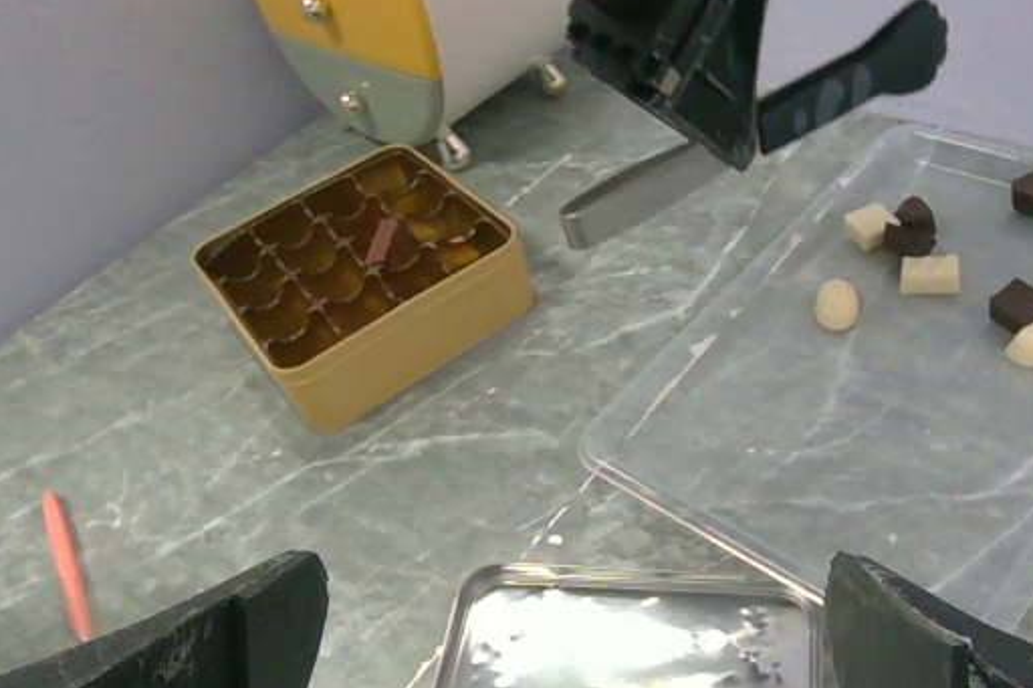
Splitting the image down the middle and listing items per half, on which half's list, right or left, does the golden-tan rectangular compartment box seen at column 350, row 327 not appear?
right
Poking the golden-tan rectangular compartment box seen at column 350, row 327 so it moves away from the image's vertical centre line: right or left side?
right
